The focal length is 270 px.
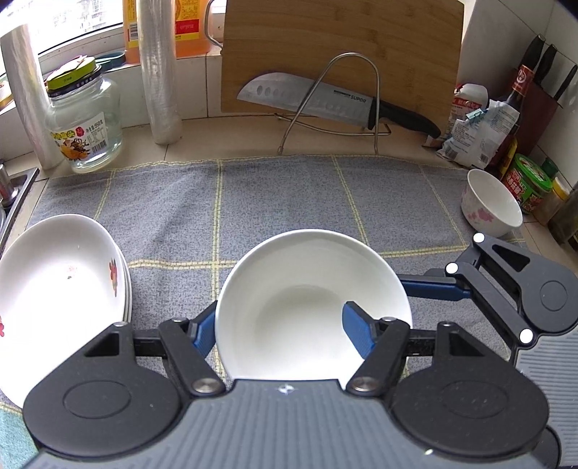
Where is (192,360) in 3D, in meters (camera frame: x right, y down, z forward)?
(-0.027, 0.034, 0.069)

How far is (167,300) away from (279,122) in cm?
31.8

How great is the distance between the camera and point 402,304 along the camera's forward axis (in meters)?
0.147

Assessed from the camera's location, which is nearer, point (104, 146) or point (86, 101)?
point (86, 101)

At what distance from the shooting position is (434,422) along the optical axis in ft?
0.125

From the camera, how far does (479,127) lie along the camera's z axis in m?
0.350

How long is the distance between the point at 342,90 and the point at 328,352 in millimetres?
299

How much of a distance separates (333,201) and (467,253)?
18.5cm

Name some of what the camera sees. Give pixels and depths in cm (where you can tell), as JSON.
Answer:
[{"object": "glass jar", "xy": [87, 119]}, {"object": "plain white bowl", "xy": [311, 307], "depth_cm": 15.7}, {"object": "sink", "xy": [14, 195]}, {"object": "wooden cutting board", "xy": [343, 43], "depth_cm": 26.6}, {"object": "grey checked cloth", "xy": [289, 198], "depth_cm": 29.7}, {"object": "kitchen knife", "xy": [325, 103], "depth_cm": 30.8}]

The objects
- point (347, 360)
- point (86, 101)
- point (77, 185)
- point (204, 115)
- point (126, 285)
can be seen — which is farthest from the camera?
point (204, 115)

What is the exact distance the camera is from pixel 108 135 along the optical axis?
0.924 ft

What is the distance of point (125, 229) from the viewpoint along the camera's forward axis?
0.813 ft

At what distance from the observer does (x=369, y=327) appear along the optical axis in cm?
11.0

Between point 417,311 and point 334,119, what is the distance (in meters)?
0.256

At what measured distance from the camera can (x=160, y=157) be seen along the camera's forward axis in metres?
0.322

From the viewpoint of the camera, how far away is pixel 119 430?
35 millimetres

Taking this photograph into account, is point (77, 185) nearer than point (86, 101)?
No

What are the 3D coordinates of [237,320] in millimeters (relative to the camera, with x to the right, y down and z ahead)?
(-25, 41, 136)
